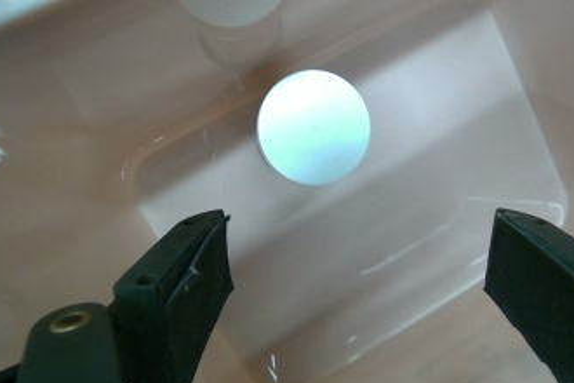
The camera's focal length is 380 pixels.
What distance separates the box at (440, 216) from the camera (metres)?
I'd say 0.205m.
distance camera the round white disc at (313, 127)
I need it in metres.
I'd estimate 0.133m.
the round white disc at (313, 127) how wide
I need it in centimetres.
4.0cm, roughly.
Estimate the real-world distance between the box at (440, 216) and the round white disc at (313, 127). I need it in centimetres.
I'd say 10.4cm.
